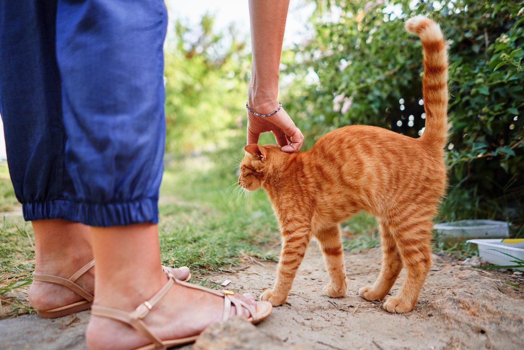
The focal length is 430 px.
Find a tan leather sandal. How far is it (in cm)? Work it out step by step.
Pixel: (74, 288)
Endpoints: (37, 310), (190, 274)
Apparent span = sqrt((190 - 37)^2 + (310 - 274)^2) = 157 px
Physical span: about 22.9 cm
Distance = focal length * physical span / apparent span = 430 * 22.9 / 157 = 62.7 cm
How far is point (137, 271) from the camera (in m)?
0.51
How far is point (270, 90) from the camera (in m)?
0.70
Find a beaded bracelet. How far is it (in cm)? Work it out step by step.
Pixel: (264, 115)
Endpoints: (248, 110), (280, 110)
Apparent span = 280 - 248 = 32 px
Physical span: about 5.4 cm
Distance = focal length * physical span / apparent span = 430 * 5.4 / 32 = 72.6 cm
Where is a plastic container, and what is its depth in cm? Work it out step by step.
Pixel: (471, 230)
Endpoints: (437, 232), (508, 228)
Apparent span = sqrt((508 - 437)^2 + (232 - 228)^2) = 71 px
Physical span: about 16.4 cm
Distance = focal length * physical span / apparent span = 430 * 16.4 / 71 = 99.3 cm
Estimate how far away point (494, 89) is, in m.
0.92
